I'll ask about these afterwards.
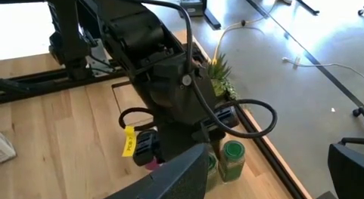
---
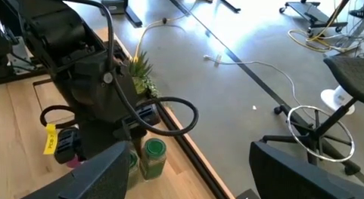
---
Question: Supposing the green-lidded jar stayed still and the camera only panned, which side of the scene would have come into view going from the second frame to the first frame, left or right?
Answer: left

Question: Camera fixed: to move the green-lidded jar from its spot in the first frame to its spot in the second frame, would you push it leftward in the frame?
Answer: yes

